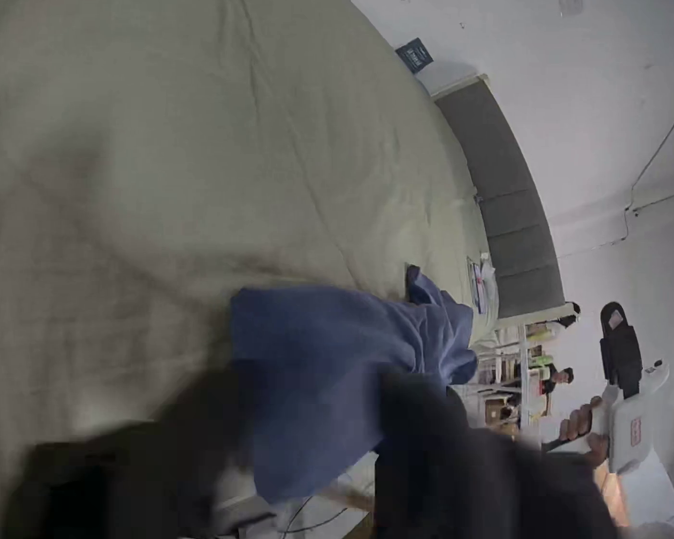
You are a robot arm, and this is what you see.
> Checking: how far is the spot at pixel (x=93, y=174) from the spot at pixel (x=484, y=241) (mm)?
1121
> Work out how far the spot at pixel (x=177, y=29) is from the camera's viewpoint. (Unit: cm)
12.4
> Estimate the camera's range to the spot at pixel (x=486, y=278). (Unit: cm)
90.8
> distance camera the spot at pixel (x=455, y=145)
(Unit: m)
1.017
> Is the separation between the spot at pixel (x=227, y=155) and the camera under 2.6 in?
no
